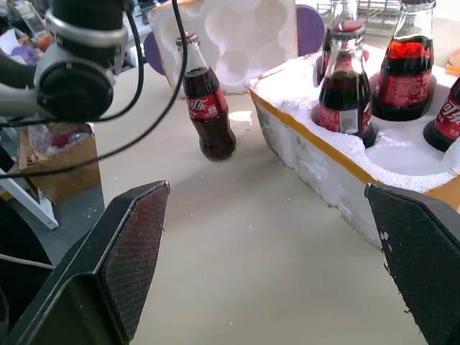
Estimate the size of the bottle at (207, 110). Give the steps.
Actual size ≈ 15.9 cm
Edge pixels: (187, 49), (224, 158)
Size in the image = sqrt((224 - 187)^2 + (158 - 49)^2) = 115 px
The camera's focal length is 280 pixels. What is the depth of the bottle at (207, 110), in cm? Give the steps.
Depth = focal length * actual size / size in the image = 280 * 15.9 / 115 = 38.7 cm
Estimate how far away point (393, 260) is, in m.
0.082
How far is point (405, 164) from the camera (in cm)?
24.8
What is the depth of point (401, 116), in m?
0.306
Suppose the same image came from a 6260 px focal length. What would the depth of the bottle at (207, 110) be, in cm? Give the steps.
Depth = focal length * actual size / size in the image = 6260 * 15.9 / 115 = 865.5 cm
